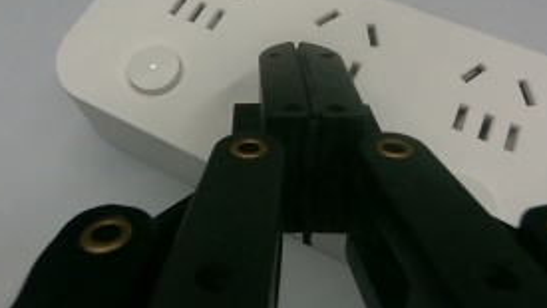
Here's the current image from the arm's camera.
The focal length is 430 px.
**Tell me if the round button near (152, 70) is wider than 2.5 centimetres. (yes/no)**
no

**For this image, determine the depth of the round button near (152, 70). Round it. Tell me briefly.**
Seen from the camera, the round button near (152, 70) lies at a depth of 12 centimetres.

